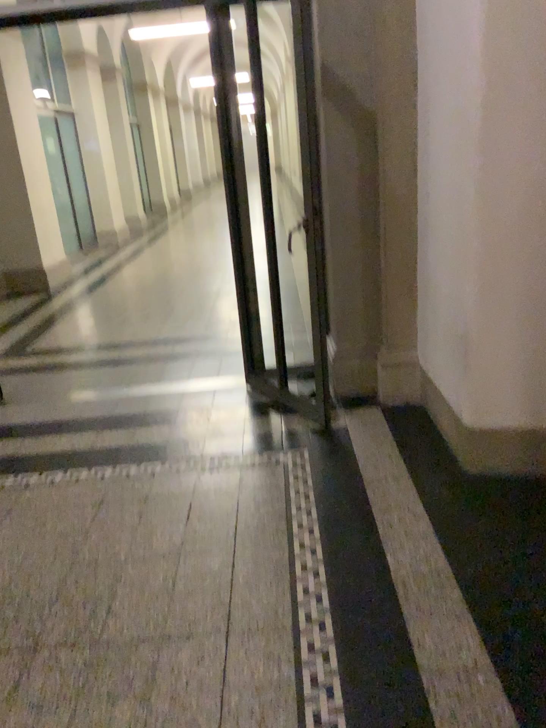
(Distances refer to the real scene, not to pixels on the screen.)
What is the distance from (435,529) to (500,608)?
0.42 meters

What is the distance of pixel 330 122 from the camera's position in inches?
120

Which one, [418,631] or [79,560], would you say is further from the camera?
[79,560]

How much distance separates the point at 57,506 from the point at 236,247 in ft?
5.93

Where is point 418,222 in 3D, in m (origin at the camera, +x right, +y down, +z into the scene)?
(0.72, -0.66, 2.99)

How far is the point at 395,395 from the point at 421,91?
5.06 ft

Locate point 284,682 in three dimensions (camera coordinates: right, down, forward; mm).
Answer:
(34, 887, 1646)

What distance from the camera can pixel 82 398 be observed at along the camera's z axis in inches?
146

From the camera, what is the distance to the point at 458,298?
2457 mm

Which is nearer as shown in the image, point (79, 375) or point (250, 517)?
point (250, 517)

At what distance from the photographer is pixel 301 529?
2291mm

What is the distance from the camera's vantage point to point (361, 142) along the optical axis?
3.02m

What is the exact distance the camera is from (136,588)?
6.75ft

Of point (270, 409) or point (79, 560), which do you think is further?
point (270, 409)

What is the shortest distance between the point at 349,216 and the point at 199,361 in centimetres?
150

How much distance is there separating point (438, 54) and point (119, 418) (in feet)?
7.85

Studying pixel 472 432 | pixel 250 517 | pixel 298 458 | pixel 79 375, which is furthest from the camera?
pixel 79 375

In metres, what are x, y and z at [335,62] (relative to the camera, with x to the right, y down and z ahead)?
(0.31, -1.42, 2.93)

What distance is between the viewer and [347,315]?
3.50 m

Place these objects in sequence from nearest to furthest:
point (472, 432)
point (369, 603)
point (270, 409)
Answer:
point (369, 603) → point (472, 432) → point (270, 409)

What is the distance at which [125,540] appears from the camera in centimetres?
233

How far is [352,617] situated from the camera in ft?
6.03

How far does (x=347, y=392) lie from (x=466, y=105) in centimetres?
172
